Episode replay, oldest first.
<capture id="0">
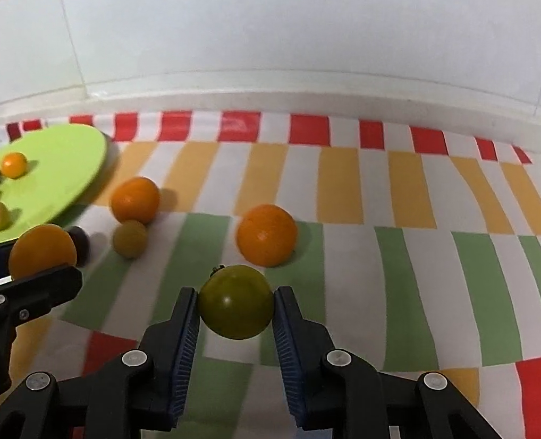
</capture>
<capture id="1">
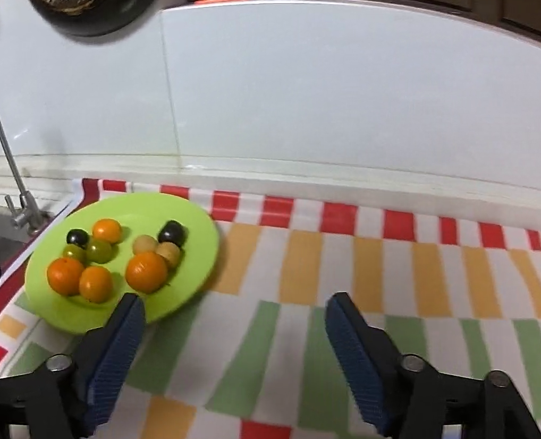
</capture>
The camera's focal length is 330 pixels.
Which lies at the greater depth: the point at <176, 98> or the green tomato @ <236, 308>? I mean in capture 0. The point at <176, 98>.
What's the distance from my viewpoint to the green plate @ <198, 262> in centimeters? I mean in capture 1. 31.0 centimetres.
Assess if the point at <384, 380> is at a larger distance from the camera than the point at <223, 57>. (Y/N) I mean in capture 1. N.
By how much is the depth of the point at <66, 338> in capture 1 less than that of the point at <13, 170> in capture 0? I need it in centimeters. 4.0 centimetres.
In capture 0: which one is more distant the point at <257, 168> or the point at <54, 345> The point at <257, 168>.
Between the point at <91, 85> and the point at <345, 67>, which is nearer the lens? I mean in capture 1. The point at <345, 67>.
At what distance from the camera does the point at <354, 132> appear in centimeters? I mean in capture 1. 35.0 centimetres.
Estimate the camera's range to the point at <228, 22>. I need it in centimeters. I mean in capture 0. 28.7 centimetres.
